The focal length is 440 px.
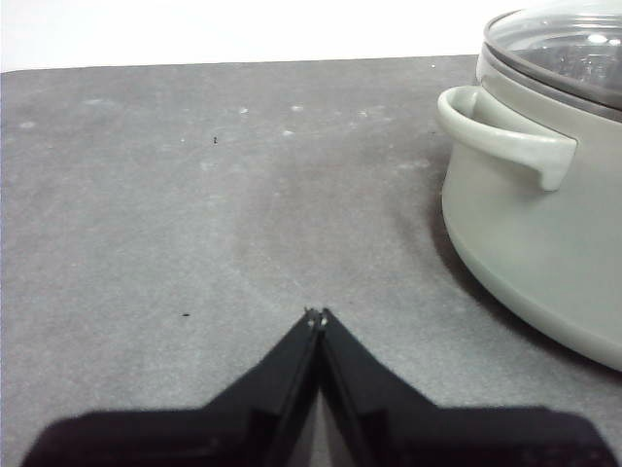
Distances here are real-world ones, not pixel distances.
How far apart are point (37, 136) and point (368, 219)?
1.203ft

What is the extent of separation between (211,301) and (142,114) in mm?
332

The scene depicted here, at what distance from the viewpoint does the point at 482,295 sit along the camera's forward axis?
0.281 metres

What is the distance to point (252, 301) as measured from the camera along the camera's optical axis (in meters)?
0.275

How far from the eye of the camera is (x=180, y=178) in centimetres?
39.8

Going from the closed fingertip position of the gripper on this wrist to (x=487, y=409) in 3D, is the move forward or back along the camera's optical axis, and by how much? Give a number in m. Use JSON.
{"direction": "back", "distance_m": 0.075}

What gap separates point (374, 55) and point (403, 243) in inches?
19.34

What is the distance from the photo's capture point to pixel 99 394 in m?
0.223

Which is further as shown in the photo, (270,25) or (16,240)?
(270,25)

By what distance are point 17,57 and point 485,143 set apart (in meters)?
0.722

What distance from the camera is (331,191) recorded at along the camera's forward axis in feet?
1.253

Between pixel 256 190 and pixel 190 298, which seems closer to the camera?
pixel 190 298

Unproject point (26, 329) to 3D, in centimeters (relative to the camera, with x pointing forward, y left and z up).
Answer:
(25.7, 16.9, -5.5)

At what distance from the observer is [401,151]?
0.444 meters

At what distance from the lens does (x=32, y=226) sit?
337 mm

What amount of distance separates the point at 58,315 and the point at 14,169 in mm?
219

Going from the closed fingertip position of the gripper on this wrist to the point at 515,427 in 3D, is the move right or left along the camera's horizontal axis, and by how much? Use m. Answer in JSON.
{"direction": "right", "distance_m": 0.024}

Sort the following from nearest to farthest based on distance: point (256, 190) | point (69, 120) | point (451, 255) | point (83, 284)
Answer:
point (83, 284) → point (451, 255) → point (256, 190) → point (69, 120)

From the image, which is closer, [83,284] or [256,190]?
[83,284]

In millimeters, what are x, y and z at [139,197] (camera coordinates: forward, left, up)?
(371, 150, 31)

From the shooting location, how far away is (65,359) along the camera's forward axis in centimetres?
24.0

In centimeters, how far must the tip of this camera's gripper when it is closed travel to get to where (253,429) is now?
7.8

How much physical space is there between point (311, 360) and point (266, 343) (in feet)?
0.480

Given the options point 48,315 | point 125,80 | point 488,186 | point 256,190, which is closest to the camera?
point 488,186

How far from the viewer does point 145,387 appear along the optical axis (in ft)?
0.743

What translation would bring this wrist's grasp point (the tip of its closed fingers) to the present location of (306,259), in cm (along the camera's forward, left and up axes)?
(17.5, 0.8, 0.9)

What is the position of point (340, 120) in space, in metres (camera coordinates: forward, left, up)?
(0.506, -0.026, 0.131)
